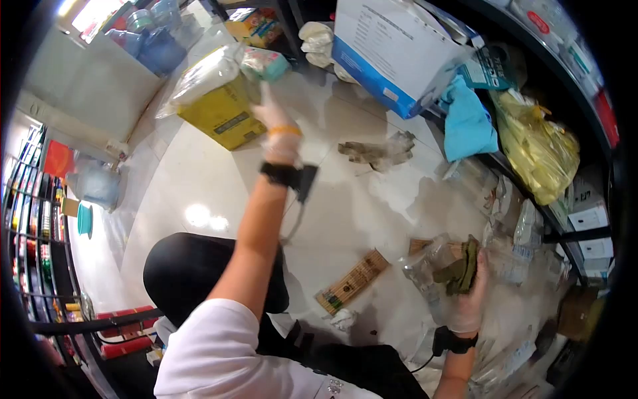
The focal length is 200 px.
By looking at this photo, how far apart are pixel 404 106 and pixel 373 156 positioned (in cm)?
23.0

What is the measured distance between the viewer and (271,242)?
0.328 metres

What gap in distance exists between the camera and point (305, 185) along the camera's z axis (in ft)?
1.196

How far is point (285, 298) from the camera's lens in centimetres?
60.1

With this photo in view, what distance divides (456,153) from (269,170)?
1.799 feet

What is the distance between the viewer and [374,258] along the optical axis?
571 millimetres

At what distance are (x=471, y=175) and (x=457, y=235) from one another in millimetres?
194

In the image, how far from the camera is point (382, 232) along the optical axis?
60.0 cm

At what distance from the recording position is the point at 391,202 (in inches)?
23.54

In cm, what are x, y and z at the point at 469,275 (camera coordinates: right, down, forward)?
(28.3, 14.5, 26.7)

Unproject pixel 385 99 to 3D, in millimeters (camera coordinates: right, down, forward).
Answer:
(177, -234, 443)

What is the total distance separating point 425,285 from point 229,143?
32.69 inches

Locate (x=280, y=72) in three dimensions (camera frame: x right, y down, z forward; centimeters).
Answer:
(-12.5, -45.7, 65.9)

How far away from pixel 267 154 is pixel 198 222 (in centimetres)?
61.9

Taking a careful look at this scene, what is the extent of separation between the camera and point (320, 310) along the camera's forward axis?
574 mm

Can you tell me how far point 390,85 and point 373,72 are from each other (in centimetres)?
5.2

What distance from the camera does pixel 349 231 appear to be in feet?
2.065

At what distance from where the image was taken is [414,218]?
0.565 metres
